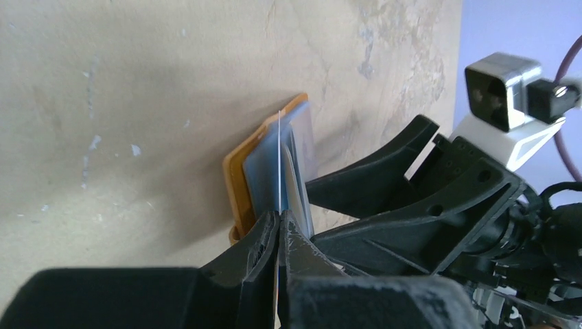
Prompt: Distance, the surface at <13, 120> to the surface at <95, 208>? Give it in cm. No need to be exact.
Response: 6 centimeters

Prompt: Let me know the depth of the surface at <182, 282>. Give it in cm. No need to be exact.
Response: 3 centimeters

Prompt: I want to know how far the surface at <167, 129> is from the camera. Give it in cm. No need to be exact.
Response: 19 centimeters

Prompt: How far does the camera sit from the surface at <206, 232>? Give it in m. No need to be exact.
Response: 0.23 meters

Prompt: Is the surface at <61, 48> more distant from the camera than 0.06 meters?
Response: yes

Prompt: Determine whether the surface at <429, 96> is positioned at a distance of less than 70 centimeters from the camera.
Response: yes

